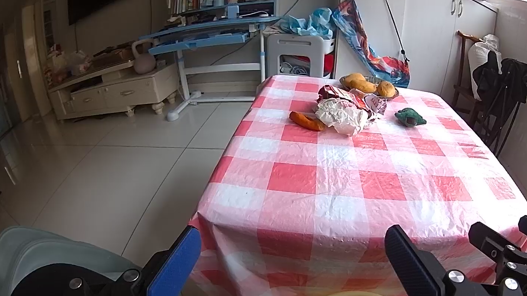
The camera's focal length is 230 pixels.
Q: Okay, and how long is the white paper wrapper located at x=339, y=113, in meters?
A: 0.09
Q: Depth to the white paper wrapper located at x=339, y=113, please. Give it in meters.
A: 0.36
